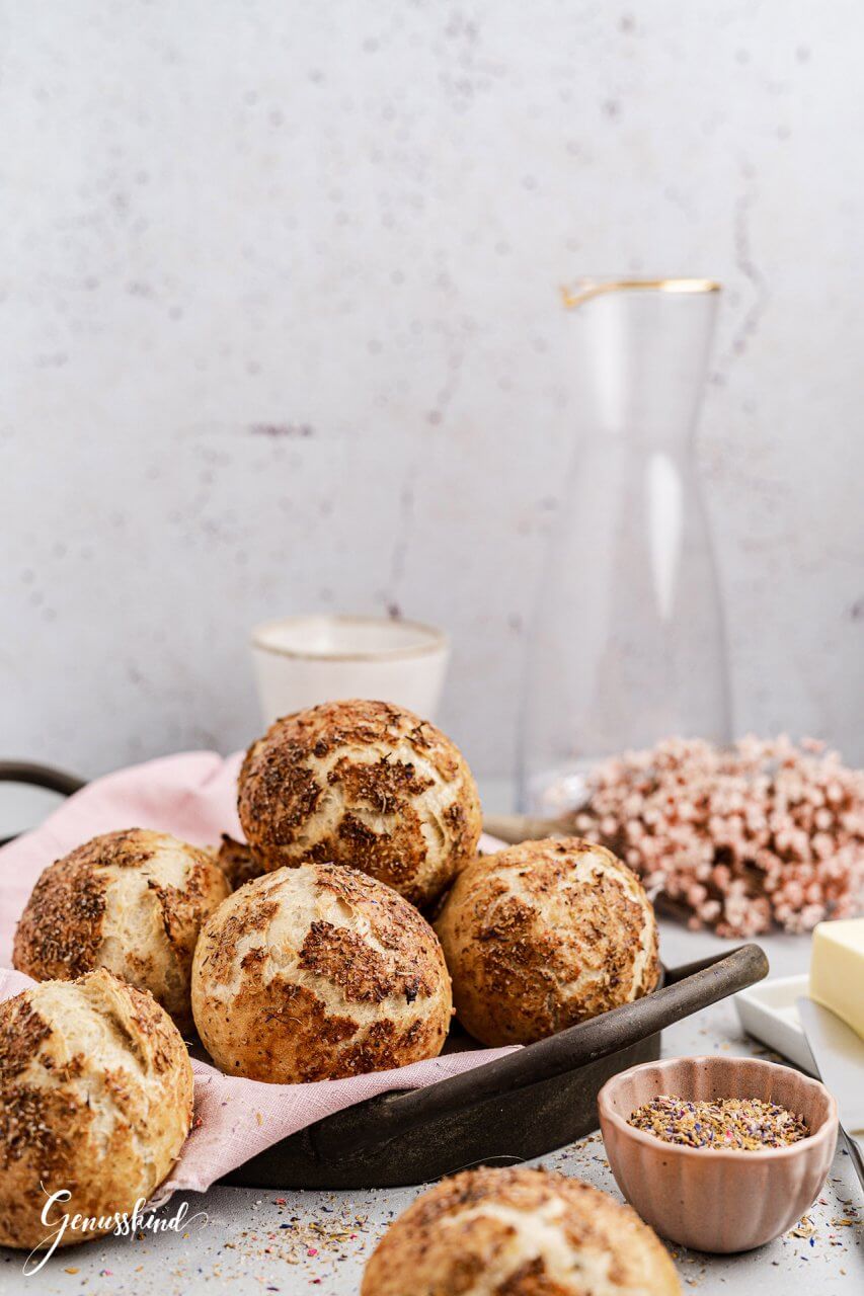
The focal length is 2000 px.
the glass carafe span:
9.8 inches.
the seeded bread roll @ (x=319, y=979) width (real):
3.1 inches.
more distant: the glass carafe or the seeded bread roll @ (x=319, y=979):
The glass carafe.
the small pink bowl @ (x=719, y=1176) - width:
2.6 inches.
